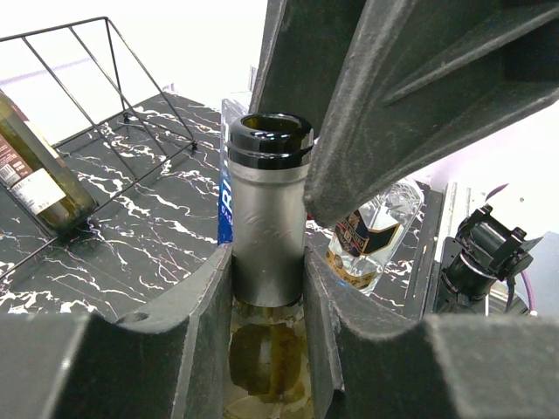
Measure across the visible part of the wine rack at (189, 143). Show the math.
Real size ≈ 31.9 cm
Edges: (64, 25), (142, 179)
Size in pixels = sqrt((142 - 64)^2 + (179 - 25)^2) = 173 px
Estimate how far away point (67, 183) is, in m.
0.475
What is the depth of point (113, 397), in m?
0.034
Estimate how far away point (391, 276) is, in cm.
53.2
